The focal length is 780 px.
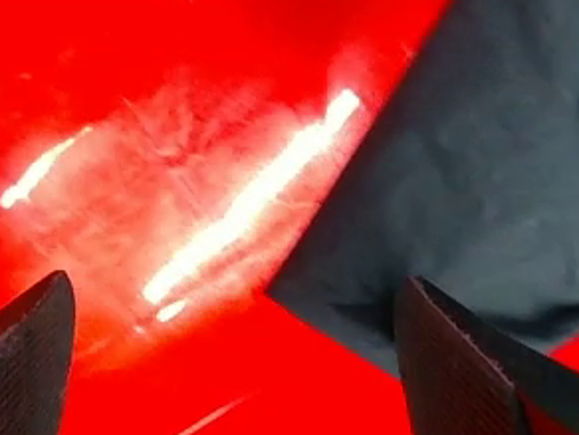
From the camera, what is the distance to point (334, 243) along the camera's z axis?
0.153m

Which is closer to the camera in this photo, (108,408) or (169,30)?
(169,30)

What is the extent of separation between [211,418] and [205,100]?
10.8 cm

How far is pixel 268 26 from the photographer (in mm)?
208

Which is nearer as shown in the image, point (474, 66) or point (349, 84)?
point (474, 66)

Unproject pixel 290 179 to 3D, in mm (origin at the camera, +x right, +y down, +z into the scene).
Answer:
(0, -11, 229)

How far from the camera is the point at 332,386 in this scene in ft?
0.825

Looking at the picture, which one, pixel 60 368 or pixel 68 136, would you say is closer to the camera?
pixel 60 368

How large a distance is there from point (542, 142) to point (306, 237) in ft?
0.161

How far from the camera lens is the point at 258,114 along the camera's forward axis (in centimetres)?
21.8

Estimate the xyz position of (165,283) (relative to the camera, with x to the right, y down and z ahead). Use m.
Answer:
(-0.038, 0.020, 0.235)

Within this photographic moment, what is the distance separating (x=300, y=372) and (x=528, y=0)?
160 millimetres

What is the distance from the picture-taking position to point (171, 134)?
0.705 ft

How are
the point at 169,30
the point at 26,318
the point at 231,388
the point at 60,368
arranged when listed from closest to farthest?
the point at 26,318 < the point at 60,368 < the point at 169,30 < the point at 231,388

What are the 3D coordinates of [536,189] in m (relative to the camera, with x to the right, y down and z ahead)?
(0.043, -0.005, 0.138)

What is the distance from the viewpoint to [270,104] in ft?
0.713

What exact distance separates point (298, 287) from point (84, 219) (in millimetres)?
88

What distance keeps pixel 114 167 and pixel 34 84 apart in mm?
31

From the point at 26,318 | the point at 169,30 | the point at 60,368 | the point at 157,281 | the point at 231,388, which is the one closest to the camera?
the point at 26,318

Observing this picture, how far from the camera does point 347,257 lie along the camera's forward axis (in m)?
0.153

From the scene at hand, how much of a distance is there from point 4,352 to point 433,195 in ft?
0.254

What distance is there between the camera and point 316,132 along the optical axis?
0.736ft

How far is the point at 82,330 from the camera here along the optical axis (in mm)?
236
